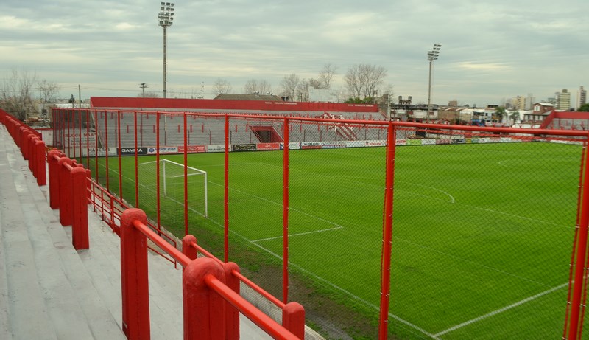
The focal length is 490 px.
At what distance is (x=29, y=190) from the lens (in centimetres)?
912

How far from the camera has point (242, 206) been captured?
65.7 feet

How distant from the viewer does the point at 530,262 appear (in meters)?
13.1

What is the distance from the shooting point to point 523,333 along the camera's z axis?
29.2ft

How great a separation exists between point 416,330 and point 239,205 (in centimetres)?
1211

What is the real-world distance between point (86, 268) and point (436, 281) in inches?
333

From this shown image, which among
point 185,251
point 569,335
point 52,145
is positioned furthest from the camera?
point 52,145

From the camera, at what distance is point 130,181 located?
87.6ft

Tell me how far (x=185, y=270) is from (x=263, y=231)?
1374 centimetres

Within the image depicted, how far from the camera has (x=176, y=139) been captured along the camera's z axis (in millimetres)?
46938

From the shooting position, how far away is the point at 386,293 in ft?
22.2

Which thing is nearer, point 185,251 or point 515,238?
point 185,251

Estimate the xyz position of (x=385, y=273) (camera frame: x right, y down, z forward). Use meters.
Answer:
(1.26, 1.44, 6.79)

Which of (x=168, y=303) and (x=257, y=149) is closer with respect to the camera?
(x=168, y=303)

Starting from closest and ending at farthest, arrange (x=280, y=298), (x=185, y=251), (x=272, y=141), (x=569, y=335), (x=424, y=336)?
(x=569, y=335)
(x=185, y=251)
(x=424, y=336)
(x=280, y=298)
(x=272, y=141)

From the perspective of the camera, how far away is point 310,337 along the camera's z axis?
8.30 metres

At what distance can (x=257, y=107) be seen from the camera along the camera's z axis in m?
61.3

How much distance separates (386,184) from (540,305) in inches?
229

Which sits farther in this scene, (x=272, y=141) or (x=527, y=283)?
(x=272, y=141)

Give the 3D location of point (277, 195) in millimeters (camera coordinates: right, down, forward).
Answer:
(-764, 1155, 22547)

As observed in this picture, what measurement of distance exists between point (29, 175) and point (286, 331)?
37.2ft

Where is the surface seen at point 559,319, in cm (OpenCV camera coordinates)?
(525, 296, 967)

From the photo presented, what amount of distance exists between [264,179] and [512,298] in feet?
58.7
